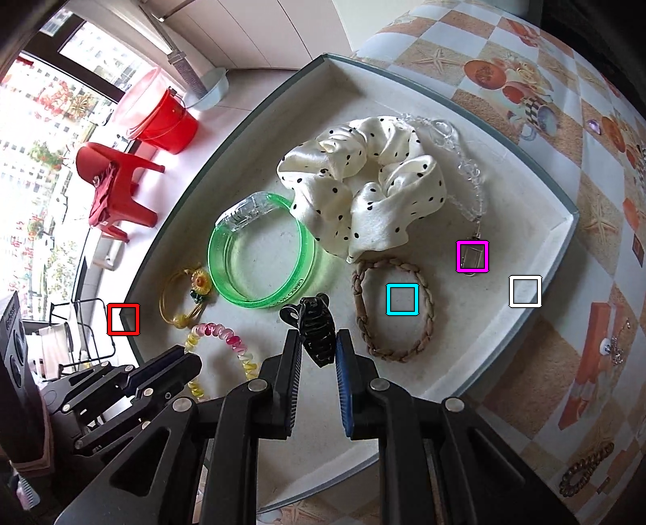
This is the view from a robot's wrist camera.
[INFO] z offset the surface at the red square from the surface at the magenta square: 0.056 m.
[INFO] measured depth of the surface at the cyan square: 0.135 m.
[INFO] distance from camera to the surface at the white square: 0.102 m.
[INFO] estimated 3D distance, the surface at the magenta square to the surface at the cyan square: 0.049 m.
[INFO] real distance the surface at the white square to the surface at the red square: 0.308 m.
